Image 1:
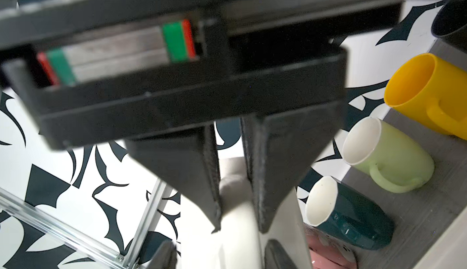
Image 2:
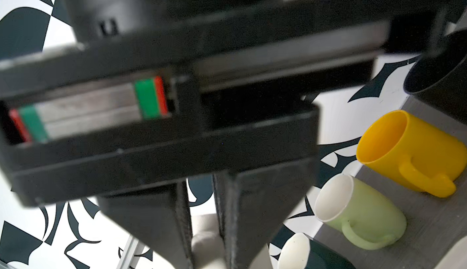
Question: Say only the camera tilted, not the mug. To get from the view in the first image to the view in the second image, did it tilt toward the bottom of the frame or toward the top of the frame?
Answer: toward the top of the frame

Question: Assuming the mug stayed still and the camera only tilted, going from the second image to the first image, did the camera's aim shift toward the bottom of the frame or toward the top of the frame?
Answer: toward the bottom of the frame

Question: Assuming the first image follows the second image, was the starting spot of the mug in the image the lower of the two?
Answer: yes

